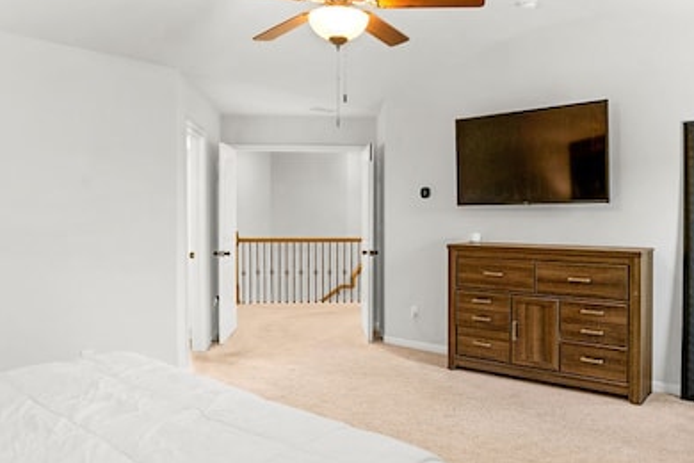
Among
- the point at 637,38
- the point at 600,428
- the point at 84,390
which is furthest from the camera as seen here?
the point at 637,38

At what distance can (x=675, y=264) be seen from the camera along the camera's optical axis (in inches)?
157

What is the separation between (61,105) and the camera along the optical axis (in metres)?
3.90

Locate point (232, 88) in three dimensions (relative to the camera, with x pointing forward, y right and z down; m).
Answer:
(5.25, -1.00, -1.27)

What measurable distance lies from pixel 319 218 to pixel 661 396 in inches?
249

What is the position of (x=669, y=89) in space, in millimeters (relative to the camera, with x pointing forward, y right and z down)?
(3948, 2232, -978)

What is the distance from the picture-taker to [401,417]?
145 inches

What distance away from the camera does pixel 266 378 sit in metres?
4.58

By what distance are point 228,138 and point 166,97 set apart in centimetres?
223

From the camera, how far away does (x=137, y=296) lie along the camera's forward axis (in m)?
4.33

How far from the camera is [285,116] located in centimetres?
661

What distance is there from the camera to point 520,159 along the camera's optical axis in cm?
455

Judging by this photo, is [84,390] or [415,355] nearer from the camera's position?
[84,390]

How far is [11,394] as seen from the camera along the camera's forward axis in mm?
2050

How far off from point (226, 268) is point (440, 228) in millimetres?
2186

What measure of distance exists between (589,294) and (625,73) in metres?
1.62

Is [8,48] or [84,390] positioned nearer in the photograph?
[84,390]

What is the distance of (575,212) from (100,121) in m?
3.47

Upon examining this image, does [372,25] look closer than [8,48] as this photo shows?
Yes

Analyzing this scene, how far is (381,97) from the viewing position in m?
5.65

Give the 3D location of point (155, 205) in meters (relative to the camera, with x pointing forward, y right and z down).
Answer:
(4.38, -1.37, -0.19)

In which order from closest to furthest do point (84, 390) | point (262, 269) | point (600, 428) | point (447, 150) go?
point (84, 390) < point (600, 428) < point (447, 150) < point (262, 269)

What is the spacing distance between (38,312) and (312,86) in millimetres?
2808
